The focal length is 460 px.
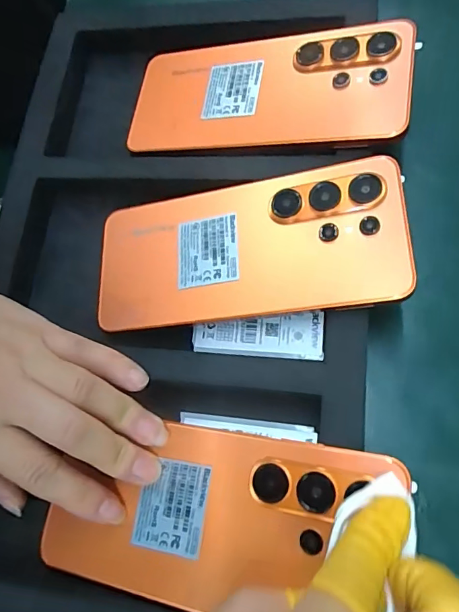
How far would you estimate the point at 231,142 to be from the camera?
10.52 inches

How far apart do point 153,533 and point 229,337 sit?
104 millimetres

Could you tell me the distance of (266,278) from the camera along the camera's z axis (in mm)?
240

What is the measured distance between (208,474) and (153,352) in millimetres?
66

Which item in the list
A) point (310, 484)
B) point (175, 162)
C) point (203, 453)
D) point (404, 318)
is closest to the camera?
point (310, 484)

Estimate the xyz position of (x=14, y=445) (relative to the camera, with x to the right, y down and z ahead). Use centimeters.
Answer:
(-9.6, 6.3, 20.5)

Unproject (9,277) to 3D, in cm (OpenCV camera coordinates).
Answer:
(-13.8, -1.8, 28.8)

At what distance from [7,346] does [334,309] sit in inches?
6.19

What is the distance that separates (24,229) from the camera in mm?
292

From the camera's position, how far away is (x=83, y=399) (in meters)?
0.210

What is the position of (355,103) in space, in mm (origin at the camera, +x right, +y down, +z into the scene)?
(69, -110, 250)

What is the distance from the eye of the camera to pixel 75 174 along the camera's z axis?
11.13 inches

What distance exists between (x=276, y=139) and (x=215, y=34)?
0.099 meters

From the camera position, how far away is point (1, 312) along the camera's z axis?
0.776 ft

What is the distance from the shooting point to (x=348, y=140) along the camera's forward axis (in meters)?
0.245

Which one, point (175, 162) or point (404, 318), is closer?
point (404, 318)

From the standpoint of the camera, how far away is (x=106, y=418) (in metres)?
0.214

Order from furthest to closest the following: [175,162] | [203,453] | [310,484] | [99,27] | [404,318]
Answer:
[99,27]
[175,162]
[404,318]
[203,453]
[310,484]

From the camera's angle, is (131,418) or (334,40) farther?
(334,40)

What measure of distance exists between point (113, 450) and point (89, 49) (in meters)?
0.276

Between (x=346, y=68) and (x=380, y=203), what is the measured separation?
0.089 meters

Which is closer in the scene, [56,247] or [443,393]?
[443,393]

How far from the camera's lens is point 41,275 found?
0.288m
